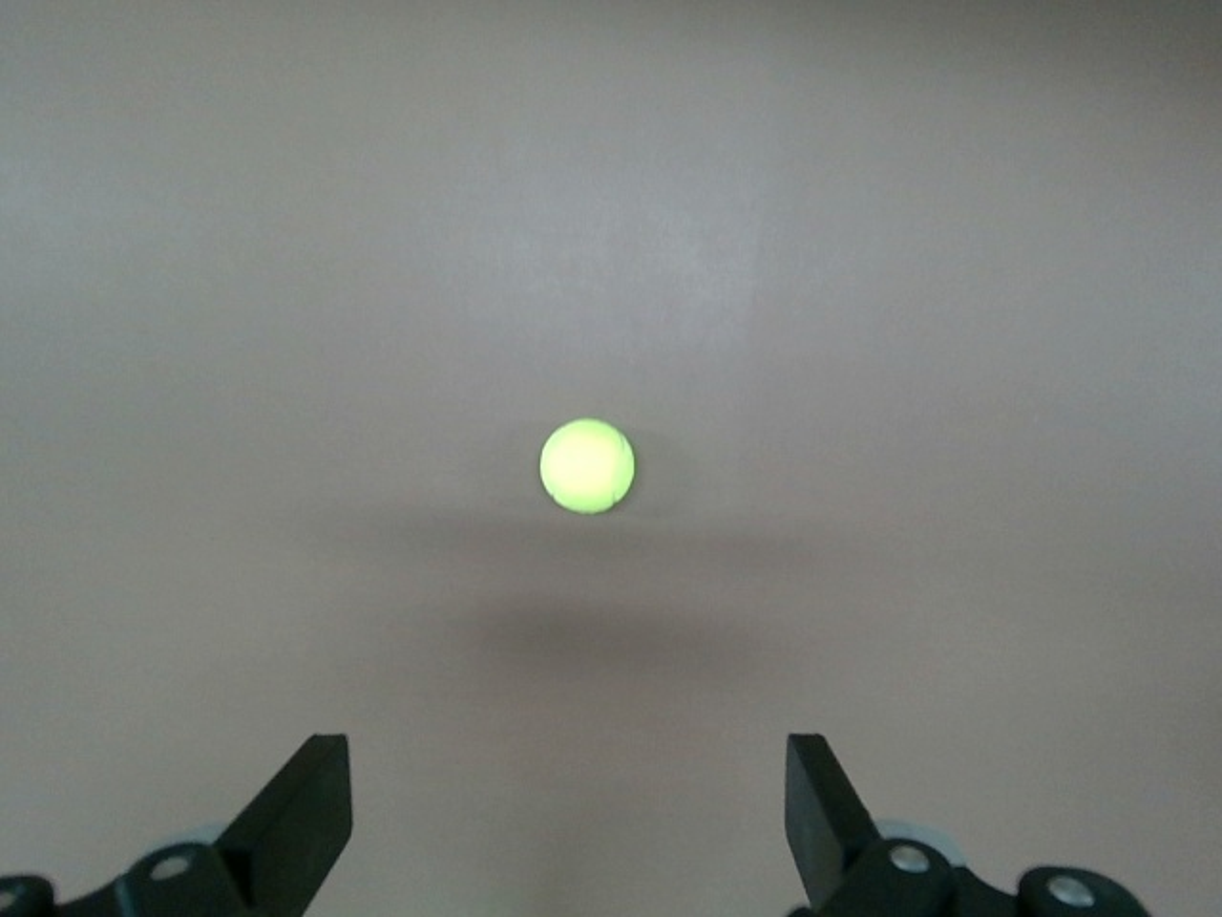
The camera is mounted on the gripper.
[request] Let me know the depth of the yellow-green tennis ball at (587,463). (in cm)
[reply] Depth: 50.7 centimetres.
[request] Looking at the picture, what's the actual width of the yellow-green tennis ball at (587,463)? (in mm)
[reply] I'd estimate 65 millimetres.
